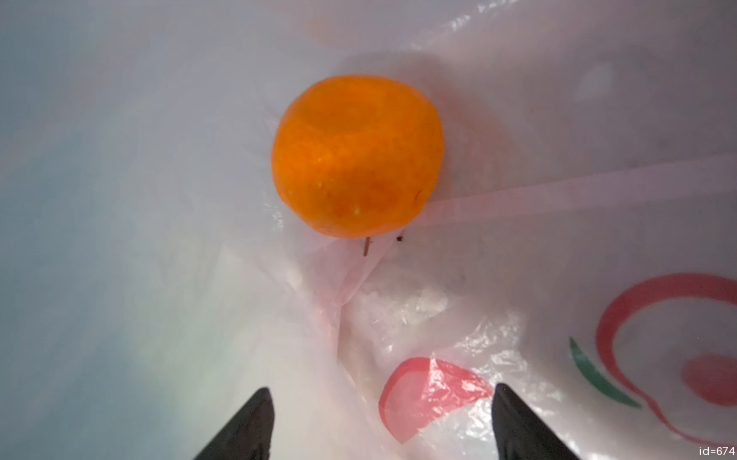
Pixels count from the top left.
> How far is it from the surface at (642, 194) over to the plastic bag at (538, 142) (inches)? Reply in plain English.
I'd say 1.3 in.
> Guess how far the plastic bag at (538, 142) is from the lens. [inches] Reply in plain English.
Around 4.0 in.
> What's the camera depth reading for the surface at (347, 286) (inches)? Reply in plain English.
I'd say 6.4 in.
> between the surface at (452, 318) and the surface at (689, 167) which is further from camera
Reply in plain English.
I'd go with the surface at (452, 318).
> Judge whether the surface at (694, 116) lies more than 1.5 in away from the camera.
yes
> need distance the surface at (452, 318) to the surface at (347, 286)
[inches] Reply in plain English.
Best guess: 2.4 in.
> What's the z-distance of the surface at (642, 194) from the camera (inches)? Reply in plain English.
Close to 3.4 in.
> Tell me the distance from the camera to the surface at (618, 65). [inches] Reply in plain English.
Estimated at 3.4 in.
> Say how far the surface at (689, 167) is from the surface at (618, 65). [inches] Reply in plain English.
My estimate is 1.3 in.
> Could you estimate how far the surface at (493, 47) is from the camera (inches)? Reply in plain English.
It's 4.2 in away.
